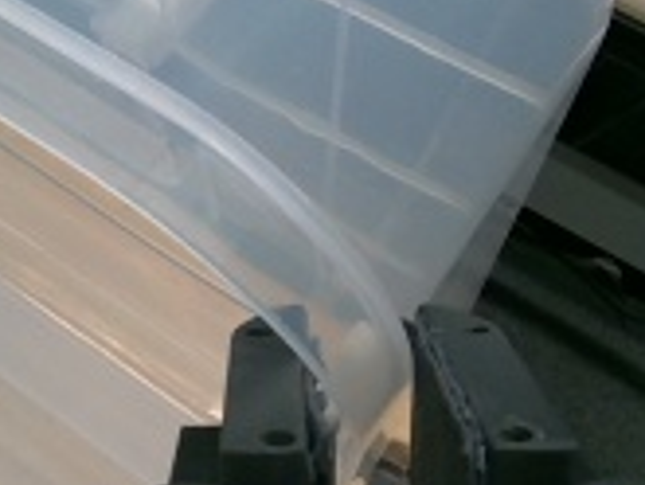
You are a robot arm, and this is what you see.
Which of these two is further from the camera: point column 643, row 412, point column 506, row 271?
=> point column 506, row 271
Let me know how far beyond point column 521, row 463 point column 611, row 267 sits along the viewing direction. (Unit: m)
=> 2.1 m
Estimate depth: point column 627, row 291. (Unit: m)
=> 2.1 m
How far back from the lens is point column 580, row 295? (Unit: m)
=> 2.0 m
